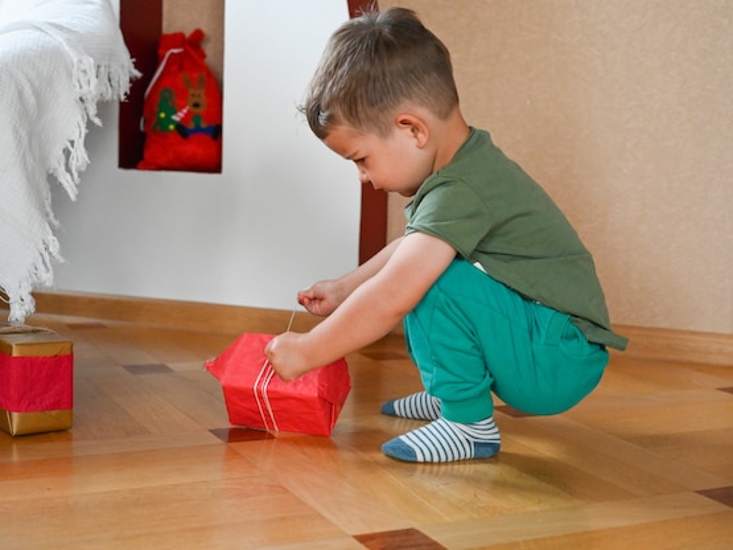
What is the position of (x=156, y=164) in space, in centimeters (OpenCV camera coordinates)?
(-44, -23, 211)

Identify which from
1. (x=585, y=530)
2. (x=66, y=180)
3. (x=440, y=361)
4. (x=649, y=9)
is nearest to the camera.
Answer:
(x=585, y=530)

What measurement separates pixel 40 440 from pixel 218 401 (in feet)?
0.99

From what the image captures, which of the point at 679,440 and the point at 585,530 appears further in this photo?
the point at 679,440

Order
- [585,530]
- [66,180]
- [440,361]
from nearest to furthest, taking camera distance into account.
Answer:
[585,530]
[440,361]
[66,180]

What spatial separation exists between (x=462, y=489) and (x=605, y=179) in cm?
99

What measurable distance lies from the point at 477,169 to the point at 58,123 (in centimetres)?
67

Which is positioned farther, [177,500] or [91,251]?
[91,251]

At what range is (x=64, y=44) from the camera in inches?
61.3

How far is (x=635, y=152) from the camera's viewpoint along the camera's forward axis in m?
1.94

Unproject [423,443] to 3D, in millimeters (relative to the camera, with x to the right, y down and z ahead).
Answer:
(69, 204, 1232)

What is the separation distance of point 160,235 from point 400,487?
110 cm

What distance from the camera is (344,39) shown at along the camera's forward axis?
1221 mm

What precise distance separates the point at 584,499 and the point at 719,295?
0.94m

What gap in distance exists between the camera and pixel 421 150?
1222mm

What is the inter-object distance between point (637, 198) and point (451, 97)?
2.74ft

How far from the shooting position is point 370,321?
116 cm

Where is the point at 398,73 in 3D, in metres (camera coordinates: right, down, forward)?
(0.04, -0.24, 1.19)

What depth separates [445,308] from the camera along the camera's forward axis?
1202mm

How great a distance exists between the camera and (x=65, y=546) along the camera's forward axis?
925 millimetres

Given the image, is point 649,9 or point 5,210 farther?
point 649,9

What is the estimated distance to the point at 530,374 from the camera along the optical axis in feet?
4.03

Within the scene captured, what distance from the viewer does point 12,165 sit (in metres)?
1.40
